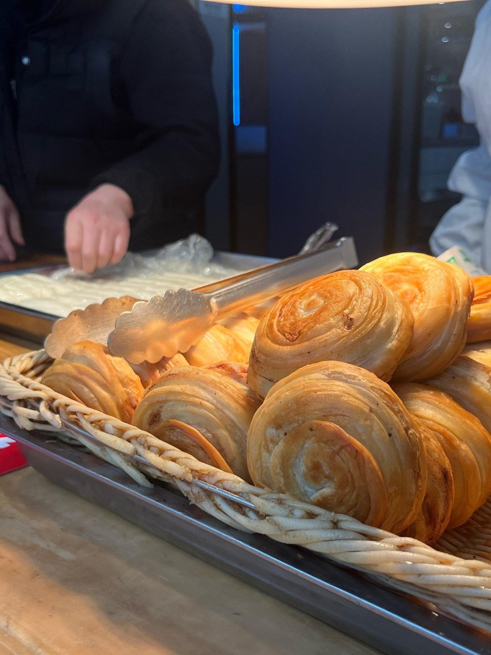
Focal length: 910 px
[request] What gripper opening do I need for the golden brown pastry seen at column 340, row 445?
[reply] 0.095 m
[request] how far apart the metal tongs seen at column 194, row 307 and the golden brown pastry seen at column 340, row 445
[reply] 0.184 m
[request] So which is further, the metal tongs seen at column 194, row 307 or the golden brown pastry seen at column 340, row 445?
[reply] The metal tongs
